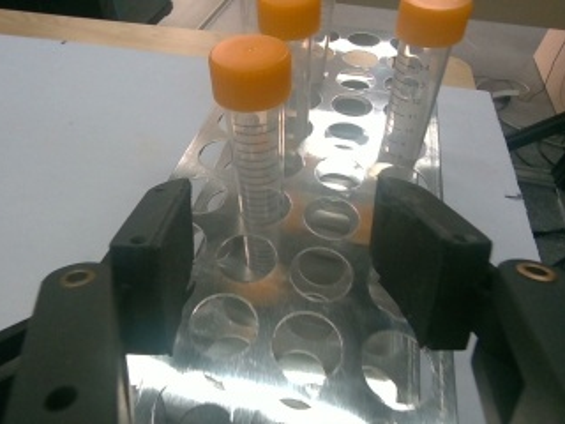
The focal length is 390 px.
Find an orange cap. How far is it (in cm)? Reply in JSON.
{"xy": [249, 57], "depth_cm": 9.7}
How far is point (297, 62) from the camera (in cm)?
13.3
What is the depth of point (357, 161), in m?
0.150
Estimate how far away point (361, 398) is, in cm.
9.4
